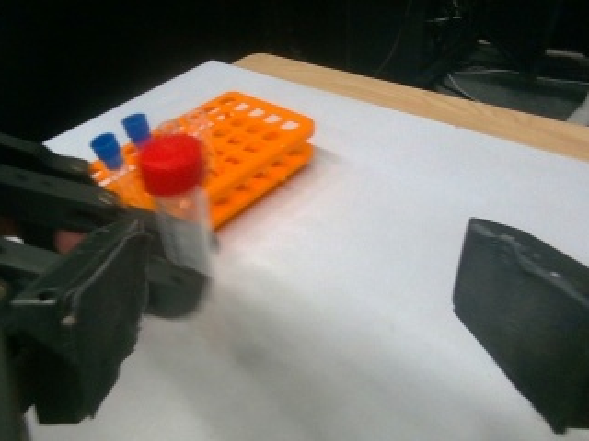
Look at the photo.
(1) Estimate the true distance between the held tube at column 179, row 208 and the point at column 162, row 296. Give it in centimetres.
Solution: about 3.6 cm
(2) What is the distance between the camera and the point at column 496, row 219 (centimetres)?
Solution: about 32.1 cm
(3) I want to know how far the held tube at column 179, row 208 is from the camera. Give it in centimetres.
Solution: about 12.1 cm
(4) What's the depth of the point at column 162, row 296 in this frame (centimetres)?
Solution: about 13.7 cm
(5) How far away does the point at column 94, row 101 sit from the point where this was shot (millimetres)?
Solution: about 978 mm
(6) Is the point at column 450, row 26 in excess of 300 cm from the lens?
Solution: no
